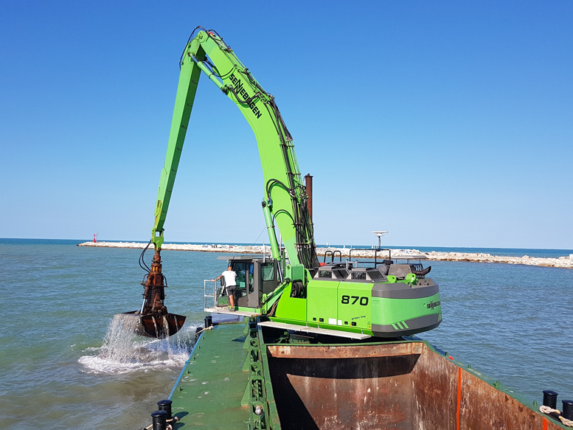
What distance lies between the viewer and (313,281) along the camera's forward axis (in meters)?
10.1

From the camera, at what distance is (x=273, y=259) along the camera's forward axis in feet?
38.6

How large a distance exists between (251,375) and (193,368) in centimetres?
337

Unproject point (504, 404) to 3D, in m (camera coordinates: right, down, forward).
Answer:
(3.51, 3.06, 6.59)

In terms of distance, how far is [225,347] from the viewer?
441 inches

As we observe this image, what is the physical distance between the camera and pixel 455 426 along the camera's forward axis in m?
7.86

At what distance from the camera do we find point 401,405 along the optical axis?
9.37 m

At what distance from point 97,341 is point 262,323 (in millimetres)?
10633

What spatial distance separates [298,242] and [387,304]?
3140 mm

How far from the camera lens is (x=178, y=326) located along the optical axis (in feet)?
46.9

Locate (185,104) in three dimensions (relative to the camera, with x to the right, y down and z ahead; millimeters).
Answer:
(-3522, -3850, 14099)

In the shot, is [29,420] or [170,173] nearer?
[29,420]

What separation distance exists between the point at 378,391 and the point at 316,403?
1.48m

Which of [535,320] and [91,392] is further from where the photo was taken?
[535,320]

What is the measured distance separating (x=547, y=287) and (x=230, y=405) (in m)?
43.8

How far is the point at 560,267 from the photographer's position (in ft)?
259

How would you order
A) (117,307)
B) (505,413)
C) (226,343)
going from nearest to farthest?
1. (505,413)
2. (226,343)
3. (117,307)

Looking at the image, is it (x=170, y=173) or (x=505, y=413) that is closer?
(x=505, y=413)

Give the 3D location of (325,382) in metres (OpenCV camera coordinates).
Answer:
(0.89, 3.81, 9.25)

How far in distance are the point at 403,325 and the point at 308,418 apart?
2927mm

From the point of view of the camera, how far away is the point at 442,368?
840 centimetres

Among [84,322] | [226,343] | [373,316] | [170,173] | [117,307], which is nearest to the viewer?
[373,316]

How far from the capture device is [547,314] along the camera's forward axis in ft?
80.7
